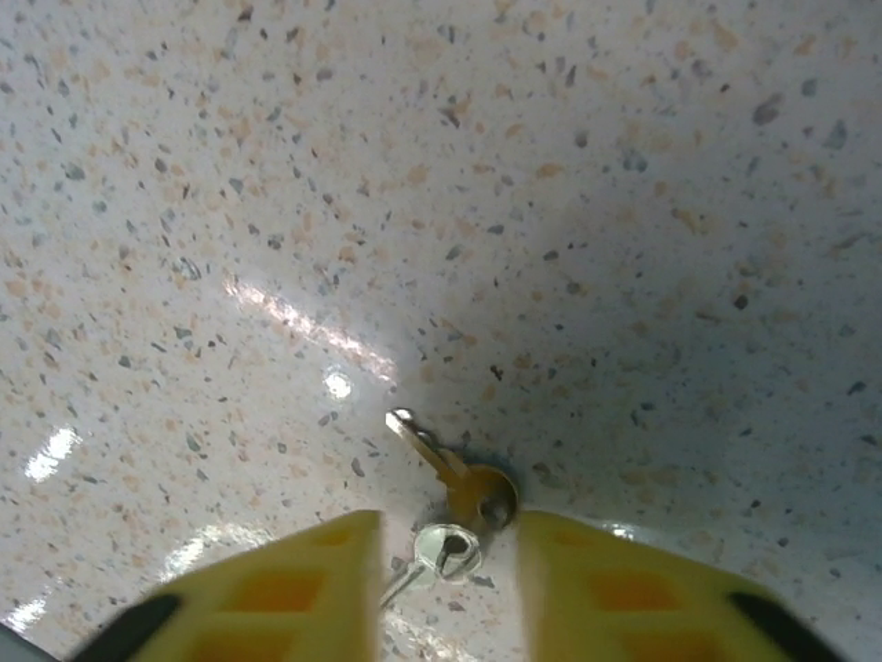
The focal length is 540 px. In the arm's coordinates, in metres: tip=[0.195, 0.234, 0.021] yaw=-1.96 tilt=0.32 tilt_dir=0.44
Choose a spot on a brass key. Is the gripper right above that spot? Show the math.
Brass key: pixel (452, 465)
Going straight down, the gripper lands at: (463, 506)
Error right in the image ≈ -0.002 m
Error up in the image ≈ 0.008 m
Image right, in the arm's axes = (cos(yaw), sin(yaw)) = (cos(-1.96), sin(-1.96)) = (-0.379, -0.925)
Image up, in the arm's axes = (-sin(yaw), cos(yaw)) = (0.925, -0.379)
Move = error right × image right + error up × image up = -0.002 × (-0.379, -0.925) + 0.008 × (0.925, -0.379) = (0.008, -0.001) m
New position = tip + move = (0.195, 0.234) + (0.008, -0.001) = (0.203, 0.233) m
Length of the move = √(0.008² + (-0.001)²) = 0.008 m
Lined up (within 0.02 m)? 0.008 < 0.02, so yes
